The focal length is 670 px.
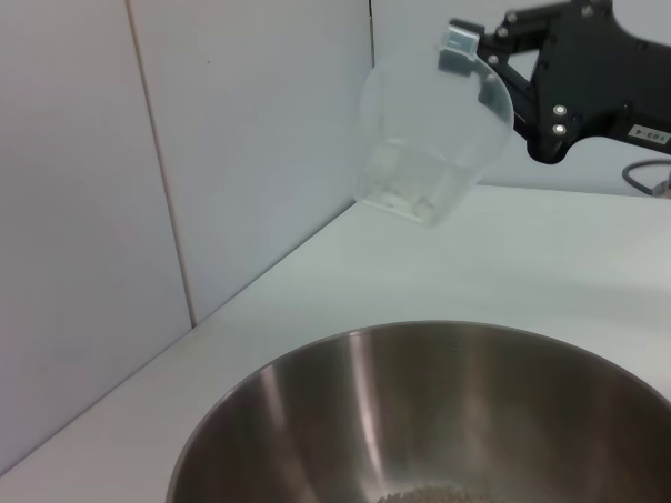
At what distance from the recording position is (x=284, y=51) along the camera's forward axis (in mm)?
646

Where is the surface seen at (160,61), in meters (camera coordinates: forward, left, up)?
(0.501, 0.129, 0.140)

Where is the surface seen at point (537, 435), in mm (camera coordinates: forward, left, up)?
(368, -109, -100)

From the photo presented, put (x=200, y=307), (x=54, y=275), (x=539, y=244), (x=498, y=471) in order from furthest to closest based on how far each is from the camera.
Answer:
(x=539, y=244), (x=200, y=307), (x=54, y=275), (x=498, y=471)

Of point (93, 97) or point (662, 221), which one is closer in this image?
point (93, 97)

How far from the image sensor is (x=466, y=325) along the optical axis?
0.38 metres

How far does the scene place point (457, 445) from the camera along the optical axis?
389 mm

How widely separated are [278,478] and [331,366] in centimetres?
6.5

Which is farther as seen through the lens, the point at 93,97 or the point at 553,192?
the point at 553,192

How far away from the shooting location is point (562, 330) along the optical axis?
1.721ft

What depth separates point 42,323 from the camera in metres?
0.45

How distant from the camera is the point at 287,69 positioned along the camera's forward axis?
0.65 meters

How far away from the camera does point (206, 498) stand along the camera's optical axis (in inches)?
12.21

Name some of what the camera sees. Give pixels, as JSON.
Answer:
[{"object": "grain cup", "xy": [429, 137]}]

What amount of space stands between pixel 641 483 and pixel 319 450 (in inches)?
6.37

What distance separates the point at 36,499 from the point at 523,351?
303 mm

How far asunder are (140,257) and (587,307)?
13.99 inches

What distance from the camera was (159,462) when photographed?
43.3 centimetres
